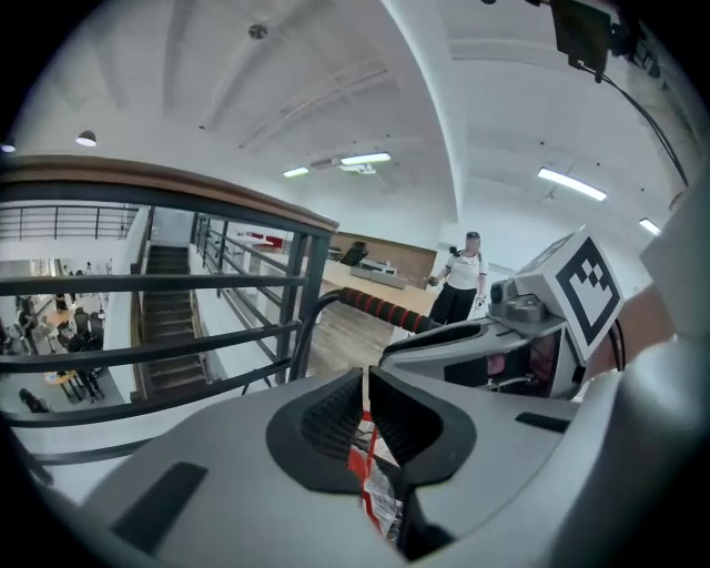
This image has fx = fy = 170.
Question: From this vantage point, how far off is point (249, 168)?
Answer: 4313 mm

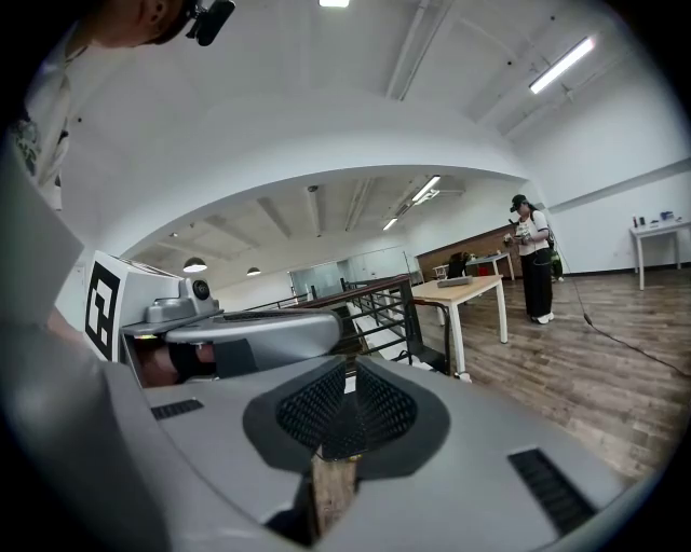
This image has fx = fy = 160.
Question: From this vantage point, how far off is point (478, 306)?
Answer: 2619 mm

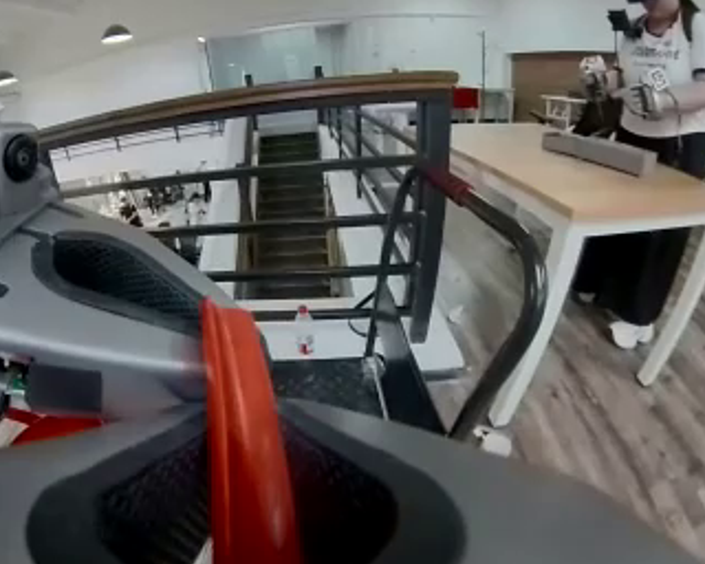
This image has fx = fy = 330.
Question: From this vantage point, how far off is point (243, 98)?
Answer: 772 mm

